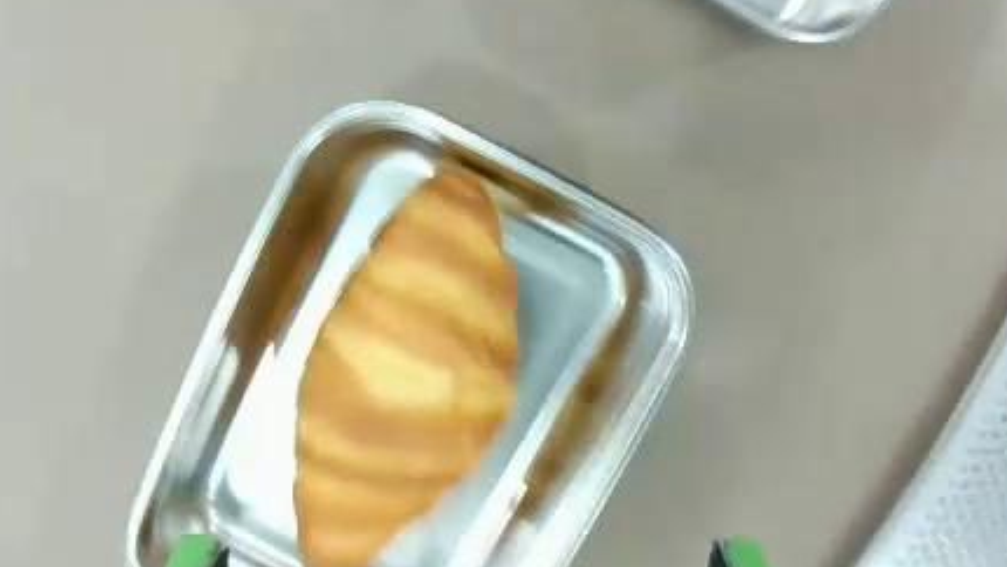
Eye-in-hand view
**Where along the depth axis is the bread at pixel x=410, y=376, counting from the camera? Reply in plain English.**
0.253 metres, roughly.

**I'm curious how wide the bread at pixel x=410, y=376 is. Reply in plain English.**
0.064 metres

